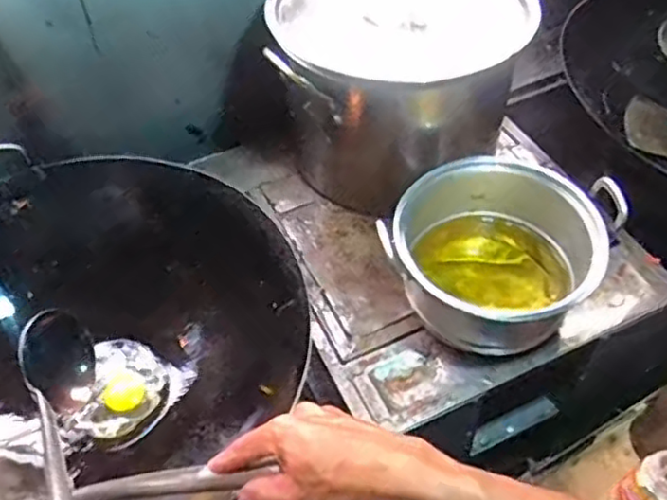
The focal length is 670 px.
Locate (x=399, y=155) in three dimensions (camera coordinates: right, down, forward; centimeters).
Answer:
(8.5, -12.1, 85.7)

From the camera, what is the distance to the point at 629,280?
0.815 m

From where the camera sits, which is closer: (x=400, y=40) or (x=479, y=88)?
(x=400, y=40)

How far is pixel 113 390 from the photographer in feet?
2.516

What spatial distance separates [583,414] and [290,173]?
566 millimetres

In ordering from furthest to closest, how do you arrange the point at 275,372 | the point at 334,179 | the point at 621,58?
the point at 621,58 > the point at 334,179 > the point at 275,372

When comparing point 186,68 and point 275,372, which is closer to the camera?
point 275,372

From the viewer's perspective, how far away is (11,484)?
0.658 m

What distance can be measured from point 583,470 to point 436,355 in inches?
8.19

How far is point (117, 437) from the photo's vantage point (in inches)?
28.99

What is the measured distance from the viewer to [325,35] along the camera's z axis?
30.88 inches

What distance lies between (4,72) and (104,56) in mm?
122

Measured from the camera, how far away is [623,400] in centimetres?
97.0

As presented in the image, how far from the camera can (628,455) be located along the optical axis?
29.17 inches

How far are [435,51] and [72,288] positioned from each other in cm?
51.9

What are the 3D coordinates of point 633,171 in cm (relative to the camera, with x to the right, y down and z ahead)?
(44.4, -11.6, 98.7)

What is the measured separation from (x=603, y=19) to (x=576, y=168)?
22.9 cm

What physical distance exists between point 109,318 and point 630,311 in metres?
0.623

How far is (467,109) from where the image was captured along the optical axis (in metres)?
0.850

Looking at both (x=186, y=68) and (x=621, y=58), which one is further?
(x=621, y=58)

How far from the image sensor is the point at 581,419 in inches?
39.66

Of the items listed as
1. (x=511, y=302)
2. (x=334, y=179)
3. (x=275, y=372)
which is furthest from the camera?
(x=334, y=179)

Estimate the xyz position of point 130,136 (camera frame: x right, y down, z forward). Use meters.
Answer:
(-0.287, -0.160, 0.943)
